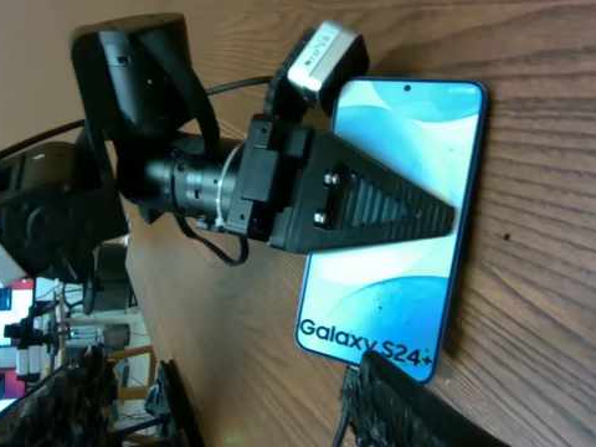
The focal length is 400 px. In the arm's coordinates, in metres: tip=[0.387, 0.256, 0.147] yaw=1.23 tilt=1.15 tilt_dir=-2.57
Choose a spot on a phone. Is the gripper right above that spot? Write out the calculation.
Phone: at (380, 287)
Where the gripper would land: (559, 335)
Error right in the image ≈ -0.076 m
Error up in the image ≈ 0.020 m
Image right, in the arm's axes = (cos(yaw), sin(yaw)) = (cos(1.23), sin(1.23)) = (0.334, 0.942)
Image up, in the arm's axes = (-sin(yaw), cos(yaw)) = (-0.942, 0.334)
Move = error right · image right + error up · image up = -0.076 · (0.334, 0.942) + 0.020 · (-0.942, 0.334) = (-0.044, -0.065) m
Target = tip + move = (0.387, 0.256) + (-0.044, -0.065) = (0.343, 0.191) m
Distance to move = √((-0.044)² + (-0.065)²) = 0.078 m
Lined up (within 0.02 m)? 0.078 ≥ 0.02, so no
